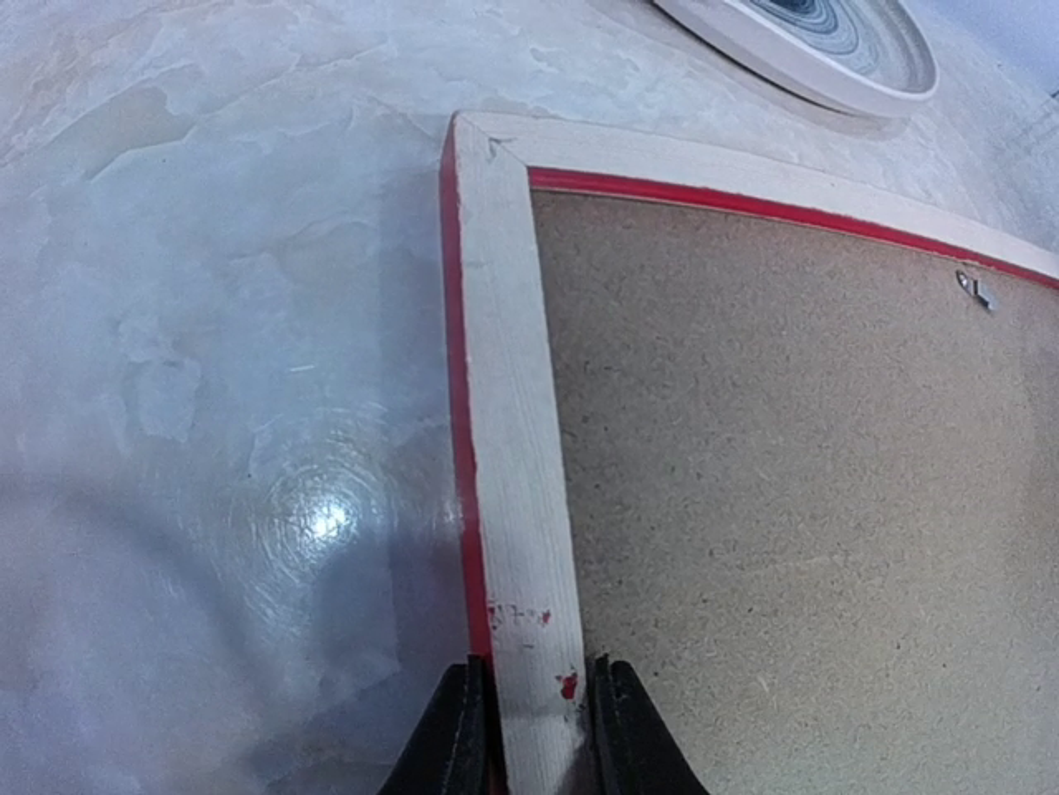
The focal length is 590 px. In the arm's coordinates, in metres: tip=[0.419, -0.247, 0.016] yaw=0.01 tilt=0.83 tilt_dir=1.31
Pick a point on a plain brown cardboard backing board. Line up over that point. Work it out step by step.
Plain brown cardboard backing board: pixel (811, 439)
Going straight down, the gripper lands at: (537, 688)
Error right in the picture ≈ 0.068 m
Error up in the picture ≈ 0.048 m
Picture right, in the arm's axes = (cos(yaw), sin(yaw)) = (cos(0.01), sin(0.01)) = (1.000, 0.010)
Picture up, in the arm's axes = (-sin(yaw), cos(yaw)) = (-0.010, 1.000)
Move = error right * picture right + error up * picture up = 0.068 * (1.000, 0.010) + 0.048 * (-0.010, 1.000) = (0.068, 0.049) m
Target = tip + move = (0.419, -0.247) + (0.068, 0.049) = (0.487, -0.198) m
Distance to move = sqrt(0.068^2 + 0.049^2) = 0.084 m
Already lined up (within 0.02 m)? 0.084 >= 0.02, so no
